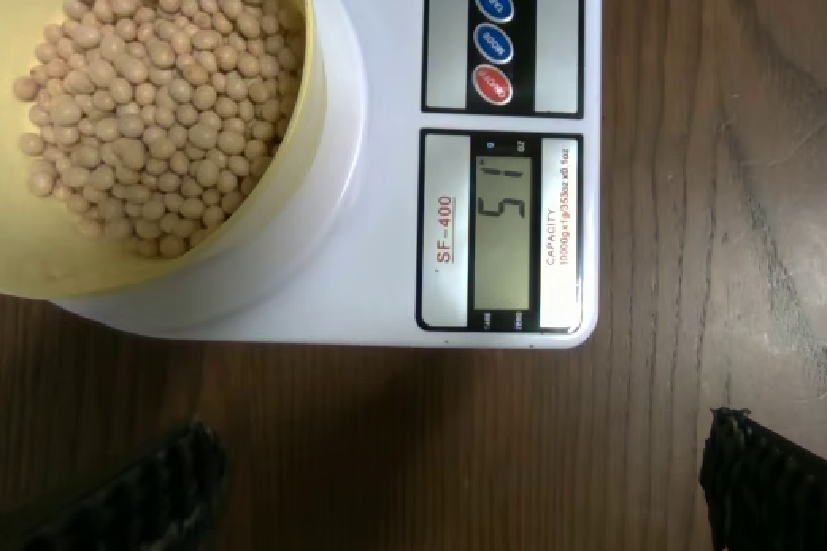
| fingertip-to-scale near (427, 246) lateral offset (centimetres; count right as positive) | -1.2 |
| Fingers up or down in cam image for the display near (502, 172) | up |
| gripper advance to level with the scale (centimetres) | 8.8 |
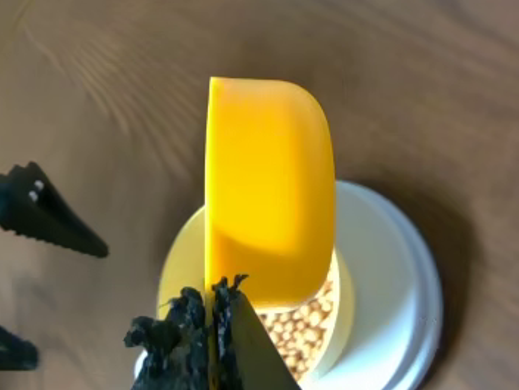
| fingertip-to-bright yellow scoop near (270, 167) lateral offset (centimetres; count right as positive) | 1.8 |
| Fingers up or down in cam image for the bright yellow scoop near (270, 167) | up |
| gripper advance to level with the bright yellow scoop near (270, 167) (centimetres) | 3.4 |
